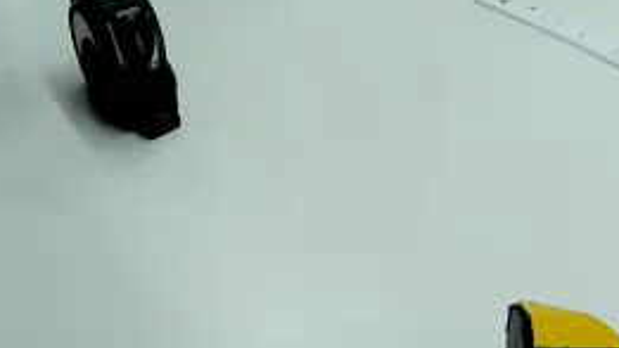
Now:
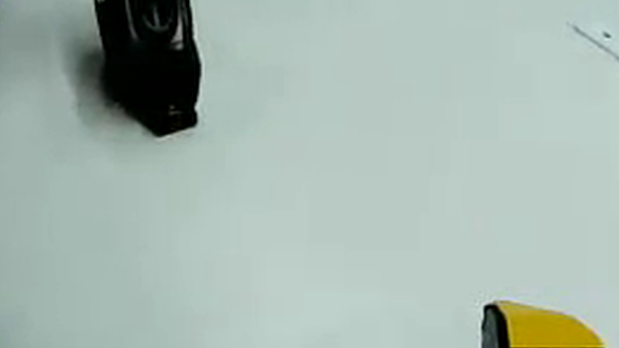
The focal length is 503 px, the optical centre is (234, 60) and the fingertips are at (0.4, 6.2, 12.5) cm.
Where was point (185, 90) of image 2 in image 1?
[167, 99]
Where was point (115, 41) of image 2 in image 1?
[98, 70]
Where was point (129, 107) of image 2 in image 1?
[117, 123]
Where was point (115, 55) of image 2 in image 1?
[99, 82]
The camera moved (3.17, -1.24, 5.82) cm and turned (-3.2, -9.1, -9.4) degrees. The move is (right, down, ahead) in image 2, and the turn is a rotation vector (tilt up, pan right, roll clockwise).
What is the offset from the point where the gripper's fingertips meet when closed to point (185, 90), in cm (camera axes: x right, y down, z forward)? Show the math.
Match in image 1: (167, 99)
Lens distortion: small
Without the rotation = (167, 99) rotated by (3.2, 9.1, 9.4) degrees = (244, 66)
Disparity in x = 244 − 185 = 59 px
Pixels from centre = 244 − 234 = 10 px
Depth = (focal length × move right − pixels from centre × move ahead) / disparity = (503 × 3.17 − 10 × 5.82) / 59 = (1594.51 − 58.2) / 59 = 1536.31 / 59 = 26.0 cm
Right of the camera = (x − centre x) × depth / focal length = (185 − 234) × 26.0 / 503 = -2.5 cm
Down from the camera = (y − centre y) × depth / focal length = (90 − 60) × 26.0 / 503 = 1.6 cm
Offset = (right, down, depth) − fingertips = (-2.5, 1.6, 26.0) − (0.4, 6.2, 12.5) = (-2.9, -4.6, 13.5) cm
Is that point where the fingertips would close? no
